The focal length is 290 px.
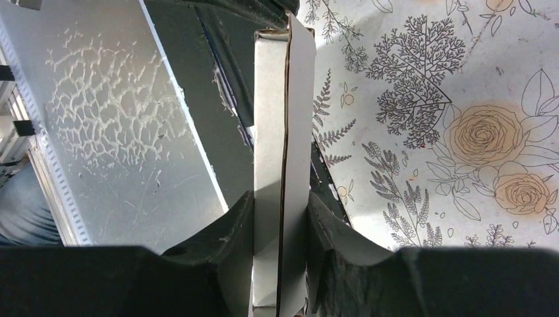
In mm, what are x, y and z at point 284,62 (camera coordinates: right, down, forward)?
(1, -39, 111)

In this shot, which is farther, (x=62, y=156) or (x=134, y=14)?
(x=62, y=156)

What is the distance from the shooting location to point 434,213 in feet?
0.661

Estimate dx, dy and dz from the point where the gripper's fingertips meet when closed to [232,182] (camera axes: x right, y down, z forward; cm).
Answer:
(-5.0, 0.3, 14.0)

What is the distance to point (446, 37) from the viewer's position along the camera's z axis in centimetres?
17.7

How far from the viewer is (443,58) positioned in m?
0.181

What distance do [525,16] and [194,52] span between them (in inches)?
10.08

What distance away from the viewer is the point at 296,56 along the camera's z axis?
0.366ft

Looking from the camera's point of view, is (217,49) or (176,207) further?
(176,207)

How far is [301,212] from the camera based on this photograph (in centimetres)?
12.5

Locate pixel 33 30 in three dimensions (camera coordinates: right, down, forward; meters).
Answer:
(-0.392, -0.207, 0.445)

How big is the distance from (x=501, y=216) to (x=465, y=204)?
2.1cm

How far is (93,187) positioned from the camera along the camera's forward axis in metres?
0.447

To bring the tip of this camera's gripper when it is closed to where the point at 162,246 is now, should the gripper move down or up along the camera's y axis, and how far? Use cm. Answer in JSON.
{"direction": "down", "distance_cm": 9.4}

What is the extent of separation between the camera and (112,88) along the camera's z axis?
0.365 meters

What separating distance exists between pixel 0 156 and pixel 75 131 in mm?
268

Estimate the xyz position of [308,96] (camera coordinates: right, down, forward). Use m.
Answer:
(0.011, -0.028, 0.123)

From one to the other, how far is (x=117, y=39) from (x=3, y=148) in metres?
0.415

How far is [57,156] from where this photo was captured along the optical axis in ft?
1.611

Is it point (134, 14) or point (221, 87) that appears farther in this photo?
point (134, 14)

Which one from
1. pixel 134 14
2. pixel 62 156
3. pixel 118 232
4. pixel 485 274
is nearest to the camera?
pixel 485 274

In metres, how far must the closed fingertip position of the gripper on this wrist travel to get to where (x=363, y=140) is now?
0.099

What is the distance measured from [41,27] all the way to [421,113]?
54.4 centimetres

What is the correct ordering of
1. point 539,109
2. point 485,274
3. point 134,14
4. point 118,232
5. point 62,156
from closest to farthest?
1. point 485,274
2. point 539,109
3. point 134,14
4. point 118,232
5. point 62,156

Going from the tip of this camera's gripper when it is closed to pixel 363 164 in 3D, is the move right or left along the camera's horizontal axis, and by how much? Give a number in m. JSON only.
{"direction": "right", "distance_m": 0.064}

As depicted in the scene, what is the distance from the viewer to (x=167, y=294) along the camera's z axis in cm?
4.0

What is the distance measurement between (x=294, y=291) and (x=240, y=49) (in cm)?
21.1
